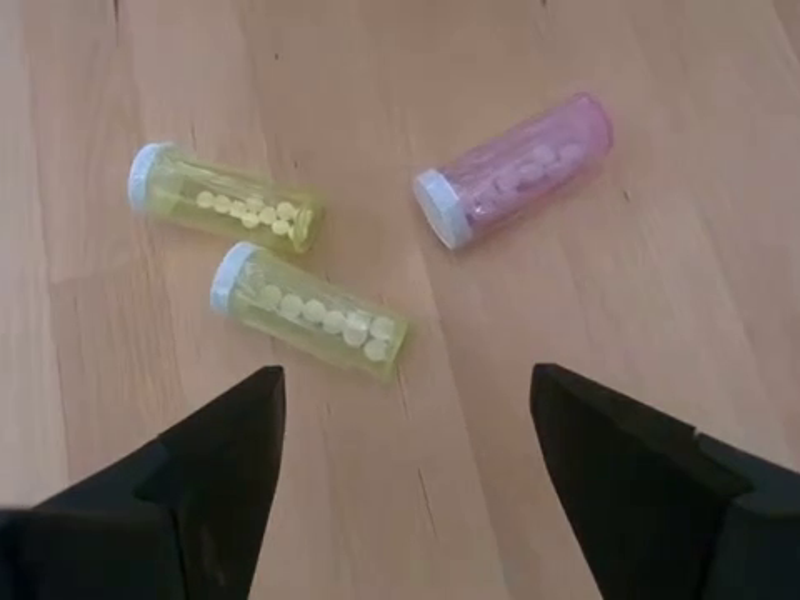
Input: In the image, which direction should the yellow-green bottles at pixel column 307, row 317 be nudged to increase its distance from the purple bottle at pixel column 519, row 167, left or right?
Output: left
Input: With the camera turned upside down around its lens axis, which side of the yellow-green bottles at pixel column 307, row 317 would the purple bottle at pixel column 519, row 167 be on, right or left?
Output: left
